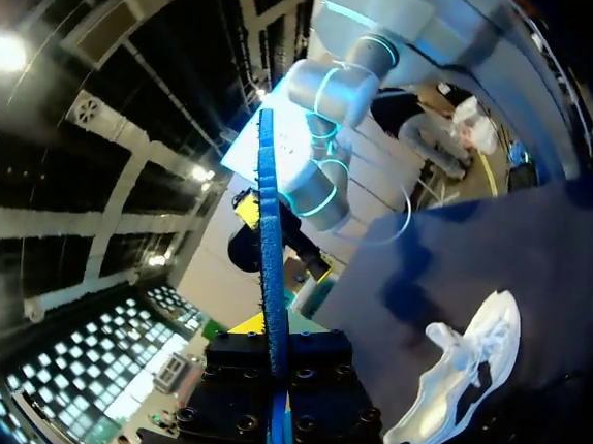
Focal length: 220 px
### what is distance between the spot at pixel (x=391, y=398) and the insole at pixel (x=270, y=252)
485 millimetres

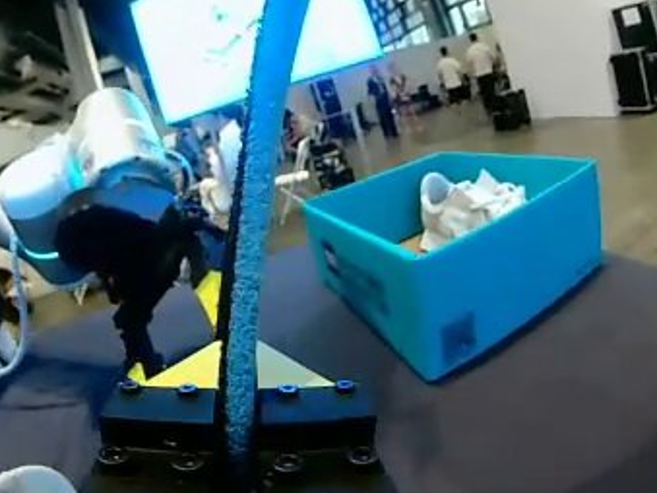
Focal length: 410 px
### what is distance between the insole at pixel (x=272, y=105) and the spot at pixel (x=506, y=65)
6490 millimetres

